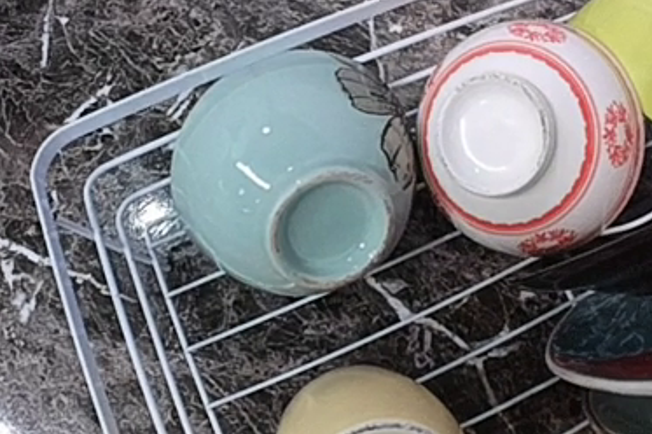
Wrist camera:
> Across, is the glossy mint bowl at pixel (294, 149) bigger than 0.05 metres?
yes
